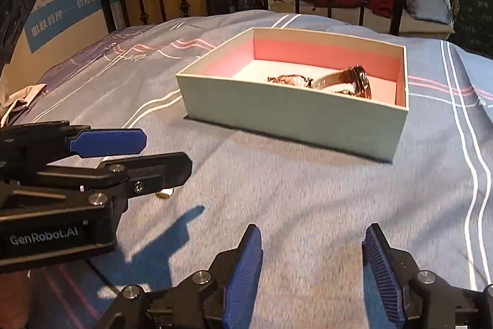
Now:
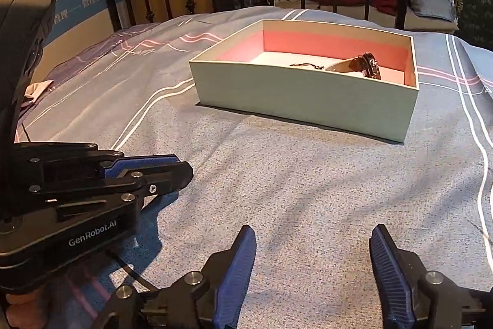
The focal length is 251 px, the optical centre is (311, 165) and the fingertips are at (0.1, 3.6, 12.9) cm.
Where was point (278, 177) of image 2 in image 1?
[263, 200]
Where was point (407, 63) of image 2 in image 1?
[399, 75]
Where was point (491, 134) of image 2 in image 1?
[483, 152]
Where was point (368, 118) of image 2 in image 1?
[357, 137]
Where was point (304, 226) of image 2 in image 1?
[287, 253]
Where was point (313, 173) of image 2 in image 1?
[298, 196]
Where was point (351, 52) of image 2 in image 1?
[343, 62]
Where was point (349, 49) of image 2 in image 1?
[341, 59]
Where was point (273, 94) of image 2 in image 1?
[260, 111]
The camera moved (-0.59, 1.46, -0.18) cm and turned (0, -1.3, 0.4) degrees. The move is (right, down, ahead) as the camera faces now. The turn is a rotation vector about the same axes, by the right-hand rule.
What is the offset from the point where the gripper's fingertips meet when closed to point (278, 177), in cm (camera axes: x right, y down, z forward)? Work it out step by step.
In image 1: (263, 200)
Lens distortion: small
With the camera's turn undone = (263, 200) rotated by (0, 1.3, -0.4) degrees = (269, 200)
Shift in y = 200 - 177 = 23 px
Pixels from centre = 200 - 165 = 35 px
Depth = (focal length × move down - pixels from centre × move ahead) / shift = (251 × 1.46 - 35 × (-0.18)) / 23 = (366.46 - (-6.3)) / 23 = 372.76 / 23 = 16.2 cm
Right of the camera = (x - centre x) × depth / focal length = (278 - 311) × 16.2 / 251 = -2.1 cm
Down from the camera = (y - centre y) × depth / focal length = (177 - 165) × 16.2 / 251 = 0.8 cm
From the fingertips = (right, down, depth) - fingertips = (-2.1, 0.8, 16.2) - (0.1, 3.6, 12.9) = (-2.2, -2.8, 3.3) cm
Would the fingertips close on that exact spot? no
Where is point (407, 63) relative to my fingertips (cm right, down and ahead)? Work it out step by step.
In image 1: (399, 75)
Lens distortion: too large to triangulate
Depth ≈ 25.5 cm
Right of the camera ≈ 11.0 cm
Down from the camera ≈ -11.6 cm
From the fingertips = (right, down, depth) - fingertips = (11.0, -11.6, 25.5) - (0.1, 3.6, 12.9) = (10.9, -15.2, 12.6) cm
Would the fingertips close on that exact spot? no
